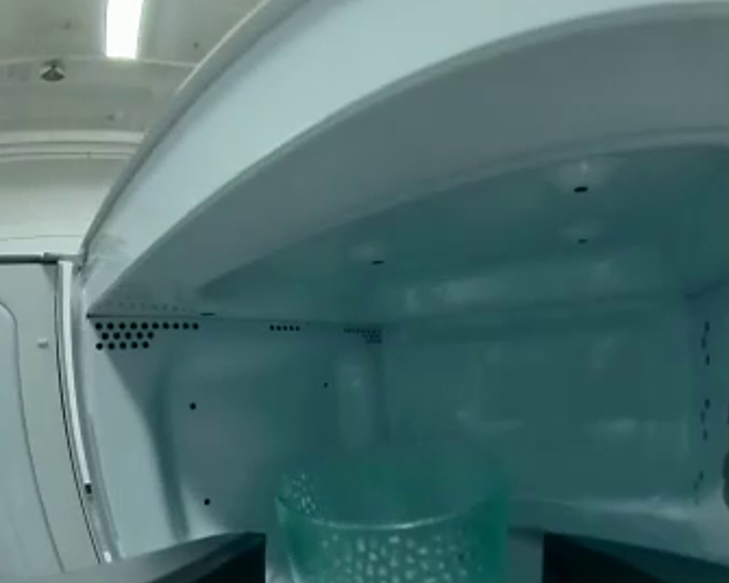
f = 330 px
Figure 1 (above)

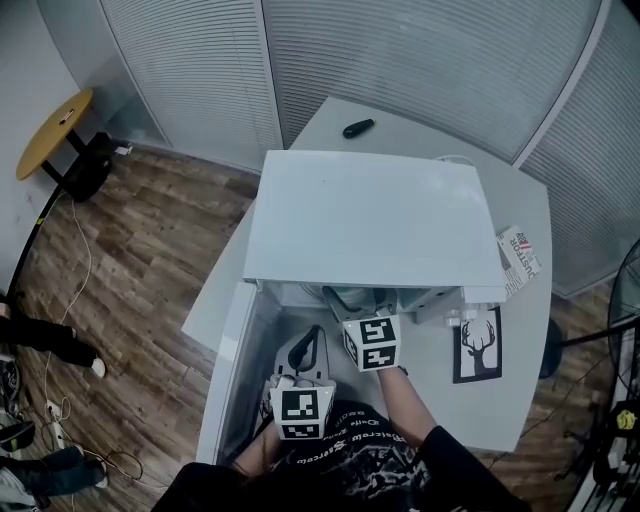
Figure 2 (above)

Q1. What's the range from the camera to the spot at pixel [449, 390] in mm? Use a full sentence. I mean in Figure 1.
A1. The camera is separated from the spot at pixel [449, 390] by 289 mm.

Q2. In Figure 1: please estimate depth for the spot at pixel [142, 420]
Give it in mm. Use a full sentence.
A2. The camera is separated from the spot at pixel [142, 420] by 147 mm.

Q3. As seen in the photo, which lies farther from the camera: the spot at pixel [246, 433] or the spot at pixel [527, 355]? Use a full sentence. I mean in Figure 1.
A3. When the spot at pixel [246, 433] and the spot at pixel [527, 355] are compared by camera distance, the farther is the spot at pixel [527, 355].

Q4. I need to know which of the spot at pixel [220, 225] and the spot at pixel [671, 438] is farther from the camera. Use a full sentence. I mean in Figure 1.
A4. As for the spot at pixel [220, 225] and the spot at pixel [671, 438], the farther away is the spot at pixel [671, 438].

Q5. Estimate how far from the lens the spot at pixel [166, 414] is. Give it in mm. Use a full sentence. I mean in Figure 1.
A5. The spot at pixel [166, 414] has a depth from the camera of 163 mm.

